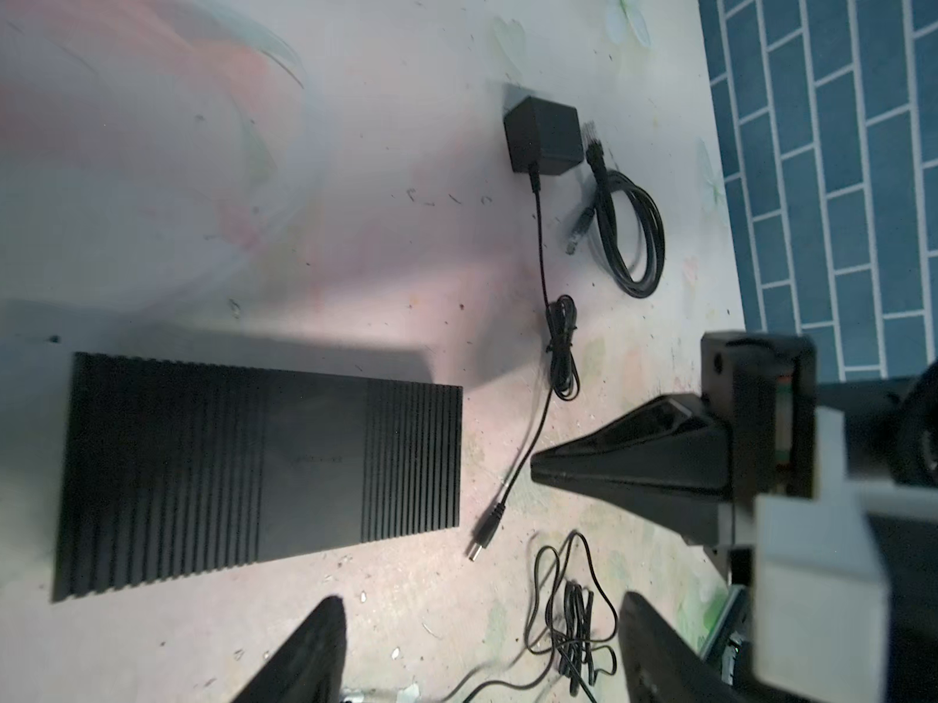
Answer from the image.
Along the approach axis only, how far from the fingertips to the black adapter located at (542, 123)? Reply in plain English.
Estimated 23.1 cm.
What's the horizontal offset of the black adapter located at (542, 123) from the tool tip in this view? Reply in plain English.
Best guess: 4.4 cm right.
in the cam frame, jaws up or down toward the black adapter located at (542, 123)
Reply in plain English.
Nudge it up.
